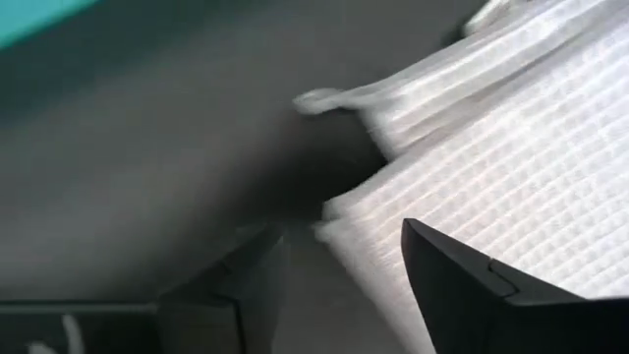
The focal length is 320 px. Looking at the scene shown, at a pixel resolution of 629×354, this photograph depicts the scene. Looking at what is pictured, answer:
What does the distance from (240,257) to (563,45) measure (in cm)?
15.6

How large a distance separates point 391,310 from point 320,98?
106 mm

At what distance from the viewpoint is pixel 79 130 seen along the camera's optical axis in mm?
139

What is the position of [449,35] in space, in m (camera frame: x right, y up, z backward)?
(0.057, 0.062, -0.135)

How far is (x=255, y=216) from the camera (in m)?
0.147

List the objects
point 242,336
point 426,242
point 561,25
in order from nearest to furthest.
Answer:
point 242,336 < point 426,242 < point 561,25

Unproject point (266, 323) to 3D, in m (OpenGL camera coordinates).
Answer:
(-0.012, -0.036, -0.079)

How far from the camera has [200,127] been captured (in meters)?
0.140

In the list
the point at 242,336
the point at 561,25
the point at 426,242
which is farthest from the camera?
the point at 561,25

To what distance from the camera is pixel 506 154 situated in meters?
0.140

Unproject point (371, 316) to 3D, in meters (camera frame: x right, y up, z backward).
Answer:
(0.026, -0.067, -0.155)

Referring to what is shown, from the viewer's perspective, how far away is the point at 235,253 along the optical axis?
0.078 metres

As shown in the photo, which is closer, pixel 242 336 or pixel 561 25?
pixel 242 336

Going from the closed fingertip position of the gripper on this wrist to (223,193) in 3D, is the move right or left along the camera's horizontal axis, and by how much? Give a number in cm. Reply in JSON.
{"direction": "left", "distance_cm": 5.2}

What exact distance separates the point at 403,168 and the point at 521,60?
0.222 ft

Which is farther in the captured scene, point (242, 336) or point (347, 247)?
point (347, 247)

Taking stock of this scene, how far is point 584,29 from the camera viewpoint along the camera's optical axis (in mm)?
133

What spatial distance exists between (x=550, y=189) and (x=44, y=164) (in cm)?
23.0

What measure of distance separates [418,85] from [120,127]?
0.132m

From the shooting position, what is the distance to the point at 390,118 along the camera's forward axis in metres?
0.140

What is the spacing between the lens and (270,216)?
147mm

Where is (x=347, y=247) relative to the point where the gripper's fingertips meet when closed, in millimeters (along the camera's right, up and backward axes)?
(4, -13, -40)

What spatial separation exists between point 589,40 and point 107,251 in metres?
0.233

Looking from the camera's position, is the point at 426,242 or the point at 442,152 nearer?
the point at 426,242

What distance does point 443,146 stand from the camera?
0.141 m

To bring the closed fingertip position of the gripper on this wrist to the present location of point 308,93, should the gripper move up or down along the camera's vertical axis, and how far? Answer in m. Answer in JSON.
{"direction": "up", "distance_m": 0.056}

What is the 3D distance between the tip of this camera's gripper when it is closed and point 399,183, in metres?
0.047
